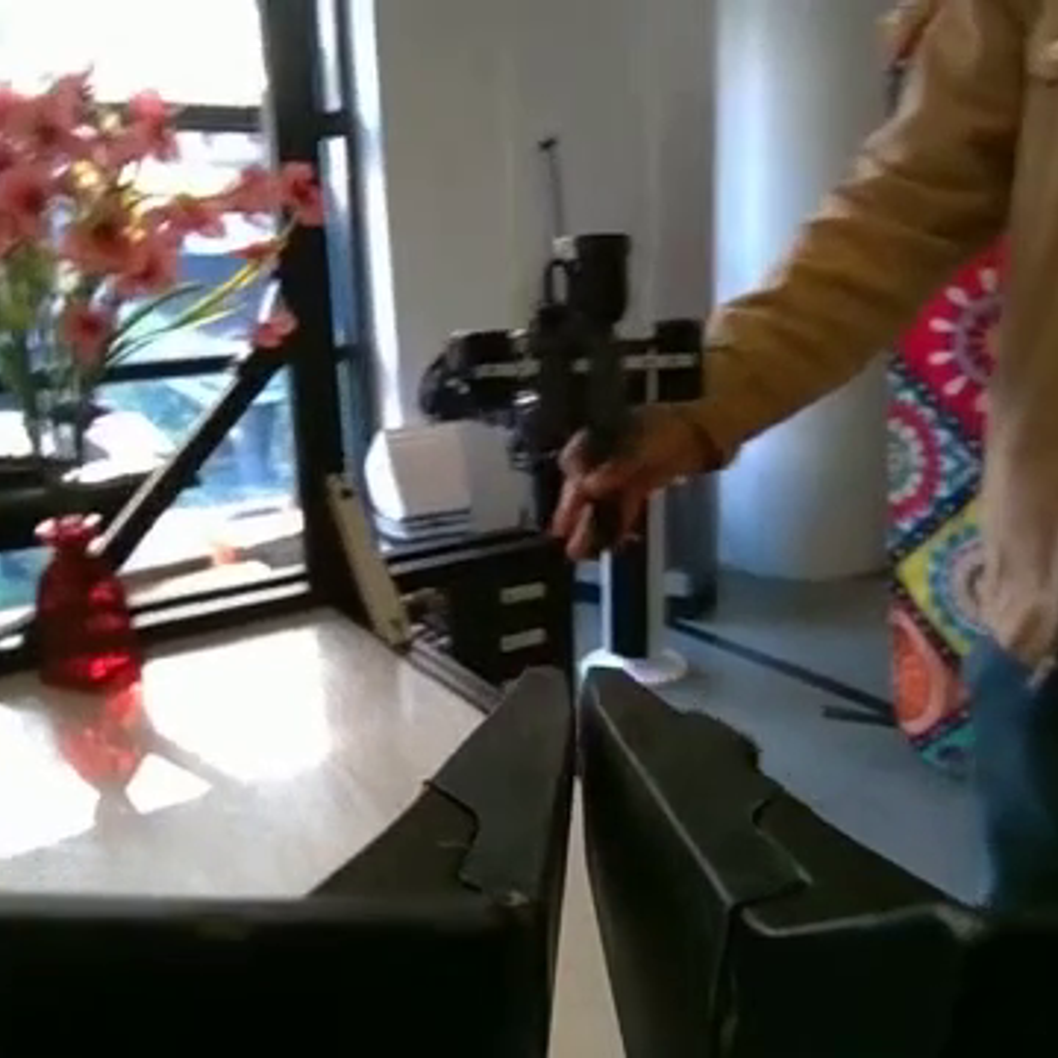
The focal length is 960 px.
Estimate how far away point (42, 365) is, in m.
0.563
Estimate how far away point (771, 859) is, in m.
0.062
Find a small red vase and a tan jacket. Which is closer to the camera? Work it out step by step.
Small red vase: pixel (86, 633), depth: about 66.7 cm
Tan jacket: pixel (947, 186), depth: about 56.4 cm
Depths: 56.4 < 66.7
Closer: tan jacket
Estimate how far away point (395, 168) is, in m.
3.020
